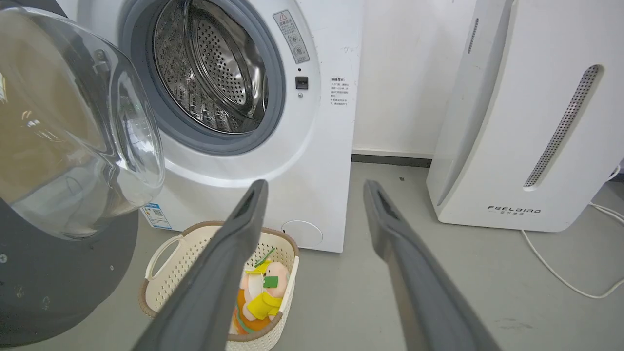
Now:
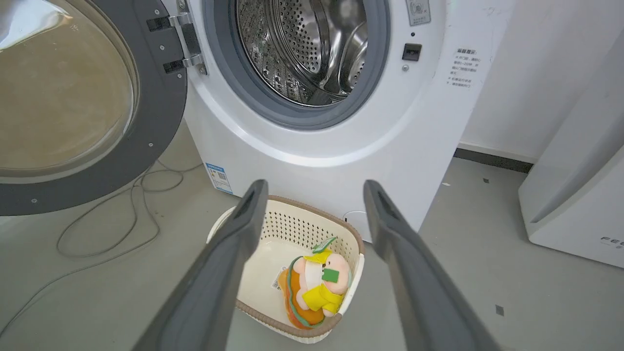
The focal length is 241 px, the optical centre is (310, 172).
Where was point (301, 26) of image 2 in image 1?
[223, 65]
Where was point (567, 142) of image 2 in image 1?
[447, 138]
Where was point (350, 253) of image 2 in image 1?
[287, 258]
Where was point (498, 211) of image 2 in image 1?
[414, 203]
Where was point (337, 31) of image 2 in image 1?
[255, 67]
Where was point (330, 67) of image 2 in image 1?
[255, 98]
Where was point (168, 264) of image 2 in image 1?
[107, 313]
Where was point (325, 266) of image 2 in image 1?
[266, 275]
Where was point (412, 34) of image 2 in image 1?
[299, 69]
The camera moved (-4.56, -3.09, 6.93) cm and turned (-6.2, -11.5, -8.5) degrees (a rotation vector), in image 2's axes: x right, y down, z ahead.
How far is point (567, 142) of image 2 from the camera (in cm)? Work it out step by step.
Match in image 1: (447, 138)
Lens distortion: too large to triangulate
Depth: about 54.2 cm
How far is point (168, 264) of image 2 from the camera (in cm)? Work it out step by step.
Match in image 1: (107, 313)
Lens distortion: too large to triangulate
Depth: about 62.1 cm
